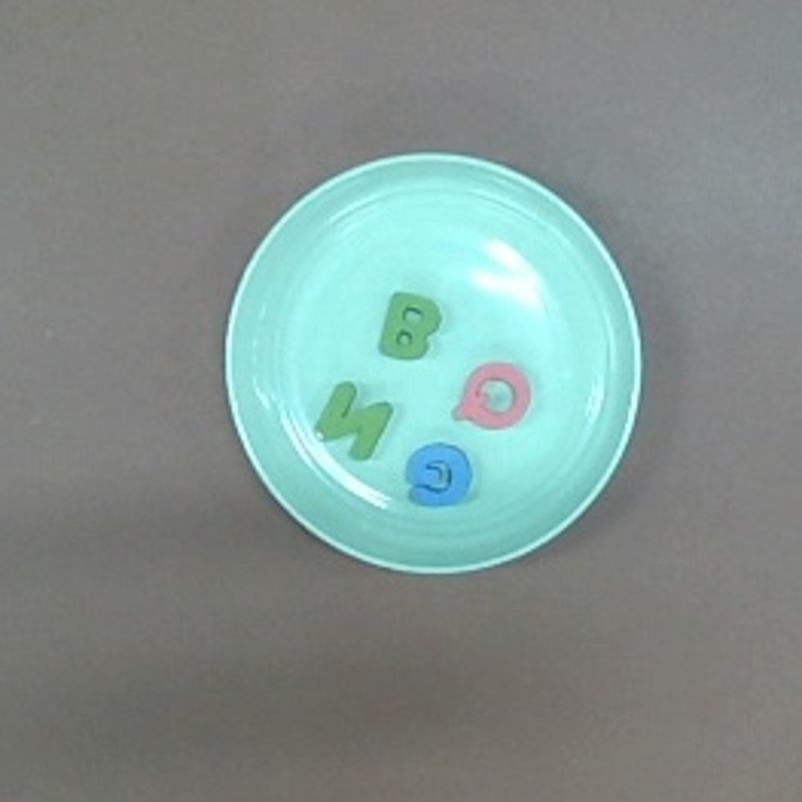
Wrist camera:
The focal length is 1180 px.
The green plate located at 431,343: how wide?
~19.6 centimeters

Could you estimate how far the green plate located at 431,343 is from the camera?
~58.1 centimeters

